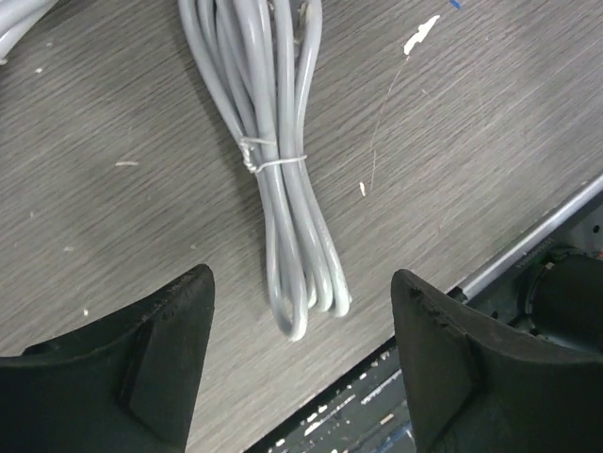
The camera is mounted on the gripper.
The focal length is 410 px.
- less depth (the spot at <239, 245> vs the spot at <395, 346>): The spot at <239, 245>.
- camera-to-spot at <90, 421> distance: 66 millimeters.
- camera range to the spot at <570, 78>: 262 millimeters.
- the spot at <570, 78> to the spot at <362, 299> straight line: 198 millimeters.
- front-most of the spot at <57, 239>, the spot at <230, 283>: The spot at <57, 239>.
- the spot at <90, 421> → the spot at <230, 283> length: 155 millimeters.
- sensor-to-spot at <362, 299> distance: 249 millimeters.
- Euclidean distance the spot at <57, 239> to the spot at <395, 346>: 206 millimeters.
